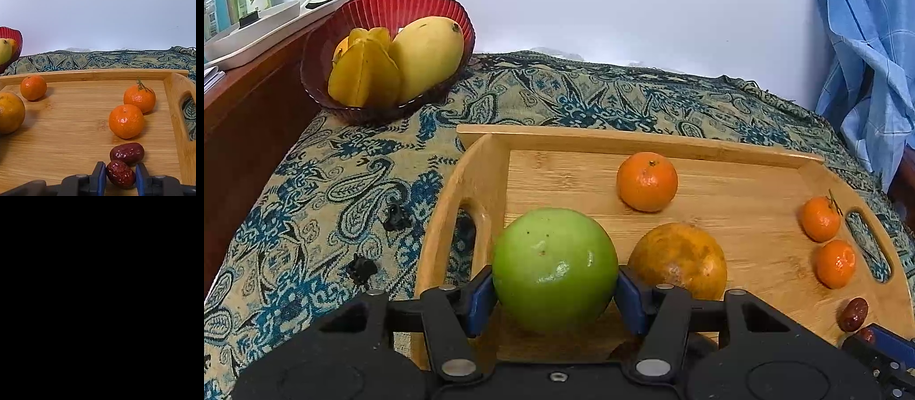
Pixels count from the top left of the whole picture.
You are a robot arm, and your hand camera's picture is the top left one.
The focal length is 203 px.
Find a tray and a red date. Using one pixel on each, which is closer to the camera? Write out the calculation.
Tray: pixel (96, 72), depth ≈ 32.4 cm
Red date: pixel (121, 174), depth ≈ 15.6 cm
Comparison: 15.6 < 32.4
Closer: red date
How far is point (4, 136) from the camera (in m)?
0.224
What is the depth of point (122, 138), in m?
0.214
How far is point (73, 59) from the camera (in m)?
0.430
